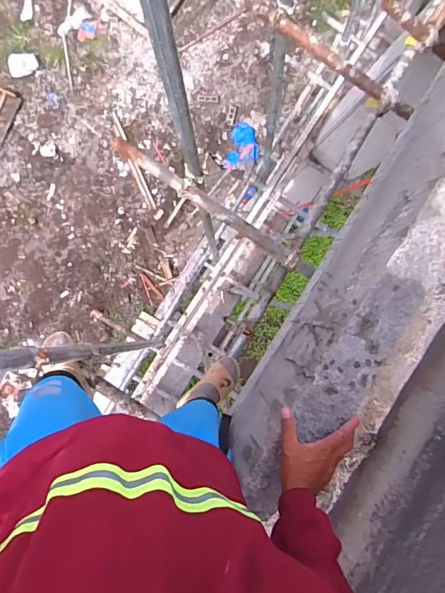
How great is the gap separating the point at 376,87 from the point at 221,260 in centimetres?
165.6

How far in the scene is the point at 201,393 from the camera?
146.7 cm

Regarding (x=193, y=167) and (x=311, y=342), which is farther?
(x=193, y=167)

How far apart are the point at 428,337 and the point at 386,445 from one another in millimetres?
294

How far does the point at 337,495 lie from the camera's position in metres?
1.003

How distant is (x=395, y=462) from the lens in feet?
2.963

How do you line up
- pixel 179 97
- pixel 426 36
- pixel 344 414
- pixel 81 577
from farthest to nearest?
pixel 426 36, pixel 179 97, pixel 344 414, pixel 81 577

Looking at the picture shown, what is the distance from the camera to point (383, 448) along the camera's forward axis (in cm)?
96.9

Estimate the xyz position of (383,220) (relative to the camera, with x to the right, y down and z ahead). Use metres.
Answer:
(0.325, -0.153, 0.824)

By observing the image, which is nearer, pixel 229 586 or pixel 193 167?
pixel 229 586

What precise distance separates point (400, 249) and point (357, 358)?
202 mm

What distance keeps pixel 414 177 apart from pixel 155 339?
233.1cm

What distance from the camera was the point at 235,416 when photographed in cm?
95.2

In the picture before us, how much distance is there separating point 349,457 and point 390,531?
234mm

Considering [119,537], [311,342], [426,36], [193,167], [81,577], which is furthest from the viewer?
[426,36]

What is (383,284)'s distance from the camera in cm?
70.7

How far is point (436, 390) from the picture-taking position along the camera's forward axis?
0.942 meters

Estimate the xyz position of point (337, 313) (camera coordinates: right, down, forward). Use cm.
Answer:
(21.5, 3.1, 76.5)

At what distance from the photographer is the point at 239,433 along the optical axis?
862 millimetres

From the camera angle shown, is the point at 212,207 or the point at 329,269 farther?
the point at 212,207

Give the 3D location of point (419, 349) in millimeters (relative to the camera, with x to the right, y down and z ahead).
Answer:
(501, 136, 1037)

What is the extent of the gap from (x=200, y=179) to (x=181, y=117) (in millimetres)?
404

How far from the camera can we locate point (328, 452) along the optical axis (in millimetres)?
667
